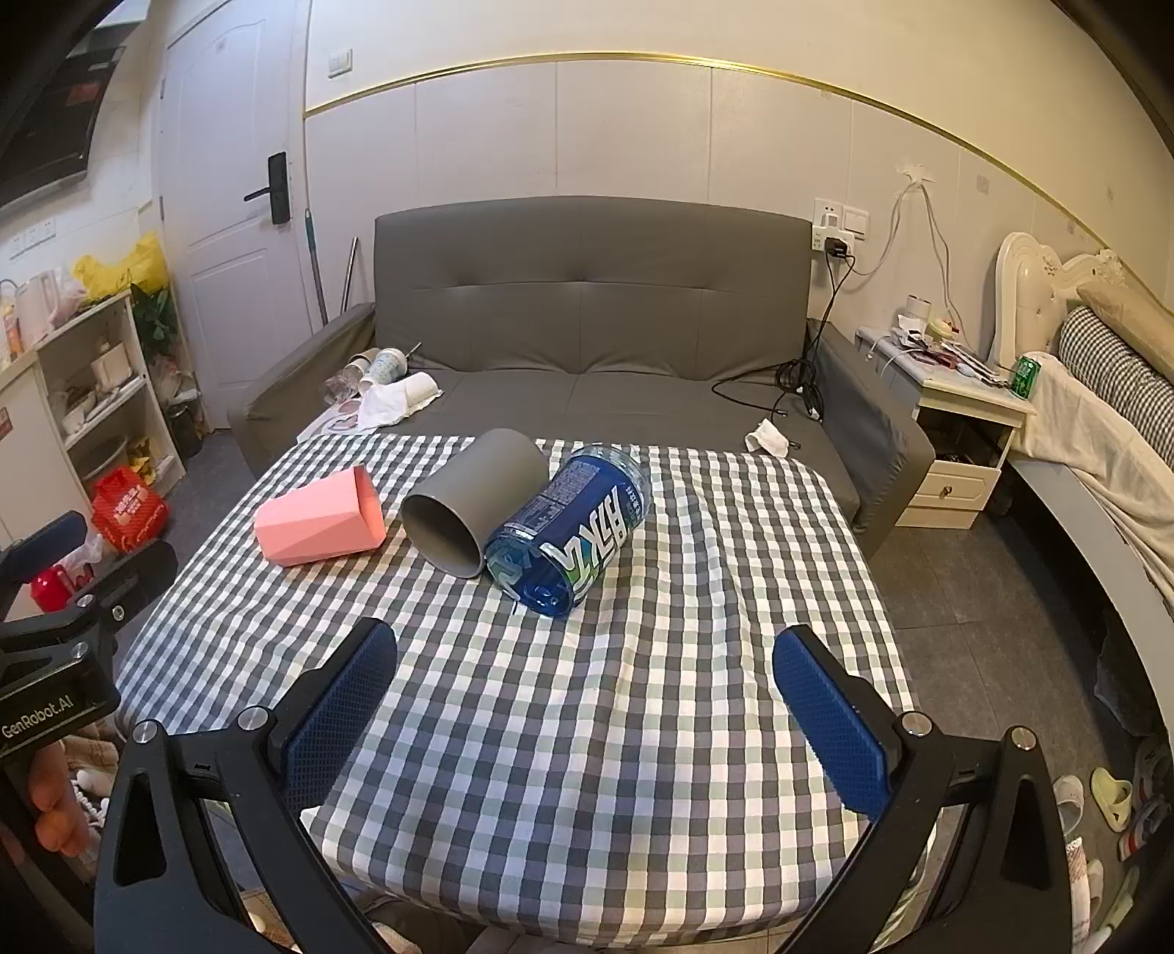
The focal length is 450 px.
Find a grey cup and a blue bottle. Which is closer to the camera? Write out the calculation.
Grey cup: pixel (486, 494), depth ≈ 28.6 cm
Blue bottle: pixel (548, 555), depth ≈ 24.0 cm
Comparison: 24.0 < 28.6
Answer: blue bottle
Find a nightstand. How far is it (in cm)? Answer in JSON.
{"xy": [963, 465], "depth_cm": 93.0}
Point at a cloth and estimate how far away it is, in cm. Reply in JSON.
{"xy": [605, 776], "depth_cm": 19.5}
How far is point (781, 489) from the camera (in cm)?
39.1
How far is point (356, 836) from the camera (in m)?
0.154
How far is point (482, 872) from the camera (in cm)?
15.0
